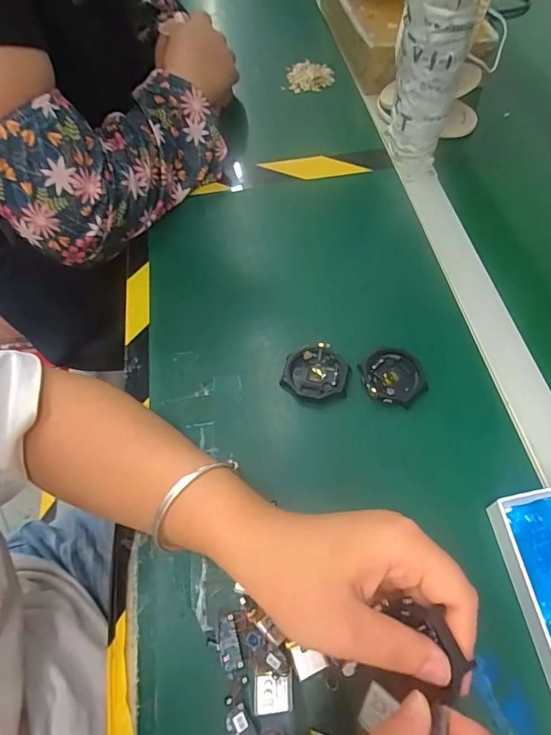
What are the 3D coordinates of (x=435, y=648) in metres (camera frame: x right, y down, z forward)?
(0.073, 0.127, 0.186)

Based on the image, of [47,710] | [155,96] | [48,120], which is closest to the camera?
[47,710]

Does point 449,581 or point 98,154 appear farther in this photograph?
point 98,154

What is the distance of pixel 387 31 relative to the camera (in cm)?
67.8

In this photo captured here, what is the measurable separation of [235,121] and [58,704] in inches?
26.77

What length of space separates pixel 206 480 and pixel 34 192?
0.294m

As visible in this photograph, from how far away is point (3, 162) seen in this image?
1.200 feet

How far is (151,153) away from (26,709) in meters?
0.463

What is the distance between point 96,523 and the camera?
49.1cm

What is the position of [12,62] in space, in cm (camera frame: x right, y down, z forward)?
(-19.4, -22.9, 34.9)

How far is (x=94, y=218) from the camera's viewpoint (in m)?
0.407

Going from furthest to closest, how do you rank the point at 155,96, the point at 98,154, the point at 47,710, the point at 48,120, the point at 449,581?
1. the point at 155,96
2. the point at 98,154
3. the point at 48,120
4. the point at 47,710
5. the point at 449,581

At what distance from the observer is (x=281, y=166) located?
50.9 cm

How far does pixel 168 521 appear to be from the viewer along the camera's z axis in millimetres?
243

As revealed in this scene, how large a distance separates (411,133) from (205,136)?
0.222m

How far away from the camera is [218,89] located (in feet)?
1.801

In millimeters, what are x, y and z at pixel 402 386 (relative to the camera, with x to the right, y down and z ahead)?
(107, 16, 347)

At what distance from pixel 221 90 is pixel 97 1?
0.190m

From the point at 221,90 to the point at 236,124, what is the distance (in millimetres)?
89

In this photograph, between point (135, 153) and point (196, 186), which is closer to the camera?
point (135, 153)

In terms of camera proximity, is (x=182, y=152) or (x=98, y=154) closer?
(x=98, y=154)

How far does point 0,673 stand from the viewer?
28.0 centimetres

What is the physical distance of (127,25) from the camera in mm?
600
